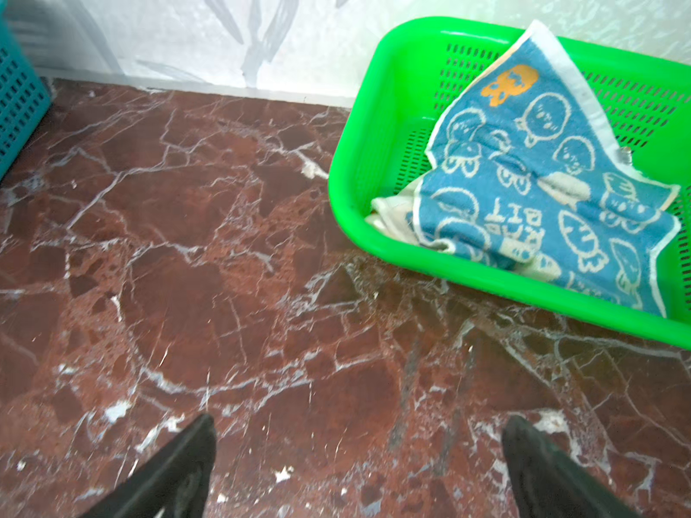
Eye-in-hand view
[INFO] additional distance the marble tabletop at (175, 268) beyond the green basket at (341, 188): 8.3 centimeters
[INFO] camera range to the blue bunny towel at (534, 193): 29.8 centimeters
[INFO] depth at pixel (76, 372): 27.9 centimeters
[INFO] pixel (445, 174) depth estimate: 30.1 centimeters
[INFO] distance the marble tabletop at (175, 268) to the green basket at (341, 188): 20.3 centimeters
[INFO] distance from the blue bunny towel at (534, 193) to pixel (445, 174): 9.5 centimeters
